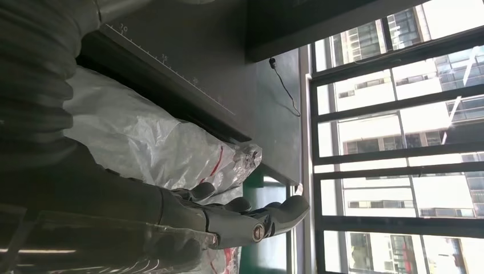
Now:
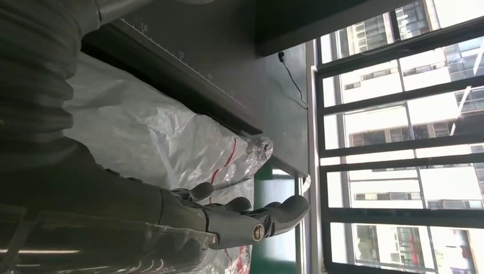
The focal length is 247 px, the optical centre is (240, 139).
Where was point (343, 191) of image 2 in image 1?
[337, 199]
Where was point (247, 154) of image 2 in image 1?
[235, 163]
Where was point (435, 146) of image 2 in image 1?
[427, 155]
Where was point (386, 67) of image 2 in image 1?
[379, 76]
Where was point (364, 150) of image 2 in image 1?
[358, 158]
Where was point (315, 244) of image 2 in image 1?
[308, 252]
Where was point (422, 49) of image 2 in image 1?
[413, 60]
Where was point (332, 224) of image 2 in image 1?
[325, 232]
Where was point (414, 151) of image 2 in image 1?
[407, 160]
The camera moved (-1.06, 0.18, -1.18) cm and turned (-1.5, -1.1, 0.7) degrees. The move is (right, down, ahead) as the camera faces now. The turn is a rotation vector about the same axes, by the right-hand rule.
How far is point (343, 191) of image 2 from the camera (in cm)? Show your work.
Same point in image 1: (337, 199)
Lens distortion: small
Corrected for the turn = (337, 199) rotated by (1.5, 1.1, -0.7) degrees = (343, 191)
Parallax in x = 343 - 343 = 0 px, too small to triangulate
Depth by eye ≈ 246.5 cm
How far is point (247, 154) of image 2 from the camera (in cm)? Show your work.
Same point in image 1: (235, 163)
Lens distortion: small
Corrected for the turn = (235, 163) rotated by (1.5, 1.1, -0.7) degrees = (240, 157)
Parallax in x = 240 - 247 = -7 px, too small to triangulate
Depth by eye ≈ 35.9 cm
